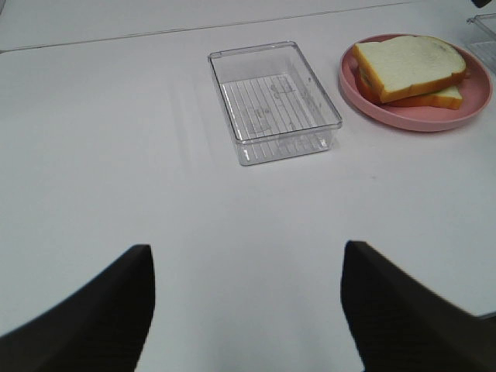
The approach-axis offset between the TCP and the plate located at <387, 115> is 39.4 cm.
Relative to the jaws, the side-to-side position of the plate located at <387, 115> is 19.1 cm to the right.
